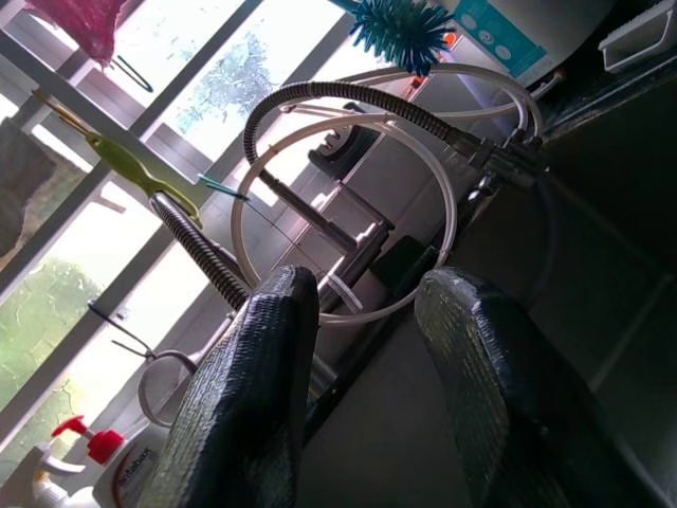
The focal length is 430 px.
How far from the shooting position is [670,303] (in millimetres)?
462

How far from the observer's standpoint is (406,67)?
0.369m

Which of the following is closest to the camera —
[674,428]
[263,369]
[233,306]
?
[263,369]

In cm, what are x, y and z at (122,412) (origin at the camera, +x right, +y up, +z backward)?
(-28.2, -20.2, -53.7)

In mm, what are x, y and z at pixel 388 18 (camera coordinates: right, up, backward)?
(41, 206, -366)

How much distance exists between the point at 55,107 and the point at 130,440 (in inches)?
15.44

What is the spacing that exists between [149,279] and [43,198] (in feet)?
0.501

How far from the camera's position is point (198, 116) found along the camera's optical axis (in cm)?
60.1

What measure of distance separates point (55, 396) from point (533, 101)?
63.9 centimetres

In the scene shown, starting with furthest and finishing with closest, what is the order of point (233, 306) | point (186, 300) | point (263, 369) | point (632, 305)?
1. point (186, 300)
2. point (632, 305)
3. point (233, 306)
4. point (263, 369)

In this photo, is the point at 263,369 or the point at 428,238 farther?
the point at 428,238

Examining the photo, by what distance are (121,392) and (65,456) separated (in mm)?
109

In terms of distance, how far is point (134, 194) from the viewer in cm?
51.8

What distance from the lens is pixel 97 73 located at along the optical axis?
1.735 feet

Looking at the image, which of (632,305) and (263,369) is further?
(632,305)

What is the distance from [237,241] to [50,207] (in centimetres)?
25.2

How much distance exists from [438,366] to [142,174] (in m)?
0.490

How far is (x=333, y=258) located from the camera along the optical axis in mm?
482

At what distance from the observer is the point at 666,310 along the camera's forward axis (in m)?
0.461

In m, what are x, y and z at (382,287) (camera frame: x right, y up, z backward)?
(0.047, -0.039, -0.500)

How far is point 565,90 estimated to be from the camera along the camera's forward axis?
44.7cm

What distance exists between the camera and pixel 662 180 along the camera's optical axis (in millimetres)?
369

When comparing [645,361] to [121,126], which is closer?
[645,361]
